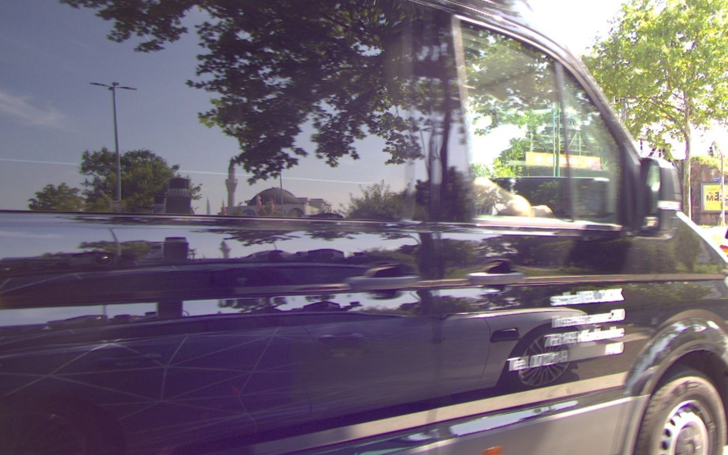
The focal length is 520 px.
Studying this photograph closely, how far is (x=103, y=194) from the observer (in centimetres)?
133

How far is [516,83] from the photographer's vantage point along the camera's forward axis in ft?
8.06

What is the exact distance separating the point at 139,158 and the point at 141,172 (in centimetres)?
3

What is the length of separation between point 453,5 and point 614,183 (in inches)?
42.1

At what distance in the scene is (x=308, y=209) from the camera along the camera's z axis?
1498 millimetres

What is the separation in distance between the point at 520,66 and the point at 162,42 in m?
1.60

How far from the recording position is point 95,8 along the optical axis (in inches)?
50.2

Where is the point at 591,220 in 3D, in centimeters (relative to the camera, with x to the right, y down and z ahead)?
(95, -3, 210)

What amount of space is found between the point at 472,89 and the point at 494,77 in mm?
177

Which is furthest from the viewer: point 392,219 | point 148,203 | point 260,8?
point 392,219

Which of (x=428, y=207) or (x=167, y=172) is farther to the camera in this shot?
(x=428, y=207)

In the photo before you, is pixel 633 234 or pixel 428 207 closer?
pixel 428 207

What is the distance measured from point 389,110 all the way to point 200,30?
0.59 meters

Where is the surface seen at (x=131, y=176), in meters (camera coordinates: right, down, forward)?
(-0.58, -0.13, 1.36)

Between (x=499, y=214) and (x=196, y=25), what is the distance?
44.7 inches

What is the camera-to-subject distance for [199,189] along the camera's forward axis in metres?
1.38

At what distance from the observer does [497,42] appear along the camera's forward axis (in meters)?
2.00

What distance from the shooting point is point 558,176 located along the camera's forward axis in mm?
2075

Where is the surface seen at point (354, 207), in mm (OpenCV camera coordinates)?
(-25, -59, 1575)

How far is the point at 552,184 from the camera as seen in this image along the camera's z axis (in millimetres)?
2337

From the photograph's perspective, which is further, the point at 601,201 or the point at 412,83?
the point at 601,201

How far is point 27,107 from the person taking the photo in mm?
1207

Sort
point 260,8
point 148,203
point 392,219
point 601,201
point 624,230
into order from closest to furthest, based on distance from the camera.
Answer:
point 148,203
point 260,8
point 392,219
point 624,230
point 601,201
